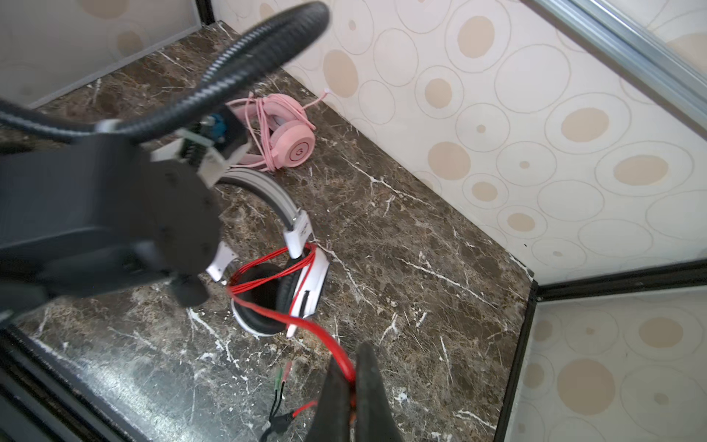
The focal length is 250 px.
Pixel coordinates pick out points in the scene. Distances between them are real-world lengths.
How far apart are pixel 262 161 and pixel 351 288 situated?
315mm

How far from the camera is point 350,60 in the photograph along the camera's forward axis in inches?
22.60

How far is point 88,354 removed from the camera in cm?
38.7

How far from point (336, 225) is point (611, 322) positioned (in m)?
0.615

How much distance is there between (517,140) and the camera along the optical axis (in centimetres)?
48.3

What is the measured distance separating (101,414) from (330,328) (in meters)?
0.359

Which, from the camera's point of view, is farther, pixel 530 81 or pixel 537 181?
pixel 537 181

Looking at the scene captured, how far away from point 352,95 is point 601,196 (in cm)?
55.9

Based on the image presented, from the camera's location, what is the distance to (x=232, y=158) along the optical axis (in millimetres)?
211

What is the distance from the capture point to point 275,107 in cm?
53.6

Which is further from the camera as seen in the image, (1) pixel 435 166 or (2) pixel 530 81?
(1) pixel 435 166

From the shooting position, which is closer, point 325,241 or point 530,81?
point 530,81

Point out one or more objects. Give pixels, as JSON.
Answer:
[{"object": "silver headband", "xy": [263, 189]}, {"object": "red cable", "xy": [339, 354]}]

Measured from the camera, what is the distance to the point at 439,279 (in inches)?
23.42

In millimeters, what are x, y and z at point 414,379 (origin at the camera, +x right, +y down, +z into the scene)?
(123, 303, 498)

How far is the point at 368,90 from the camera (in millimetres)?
601

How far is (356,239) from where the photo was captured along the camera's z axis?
0.574m

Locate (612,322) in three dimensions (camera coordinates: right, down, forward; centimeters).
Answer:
(54.5, 20.5, 51.9)
